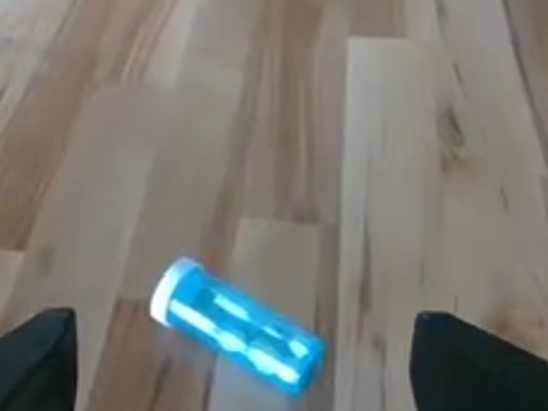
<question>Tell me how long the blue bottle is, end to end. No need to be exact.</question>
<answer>Approximately 0.07 metres.</answer>
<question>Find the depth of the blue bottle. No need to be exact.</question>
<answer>Approximately 0.28 metres.</answer>
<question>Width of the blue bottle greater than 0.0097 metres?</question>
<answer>Yes.</answer>
